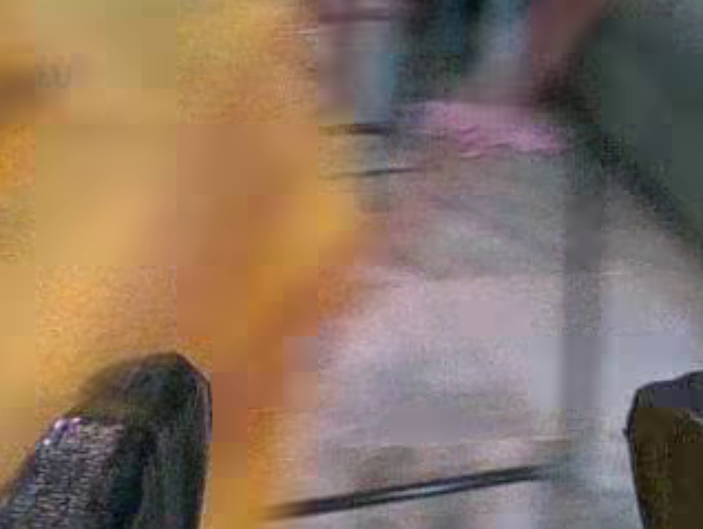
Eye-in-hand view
depth from camera for the point at 93,514
A: 3.2 centimetres
B: 6.4 centimetres
C: 1.6 centimetres
Answer: B
Tell me the distance between the camera and the point at 47,441.
A: 7.2 centimetres
B: 3.3 centimetres
Answer: A
How far is the point at 151,392 from me, looking through this camera?
A: 2.8 centimetres
B: 8.1 centimetres
C: 4.0 centimetres
D: 5.7 centimetres
Answer: B
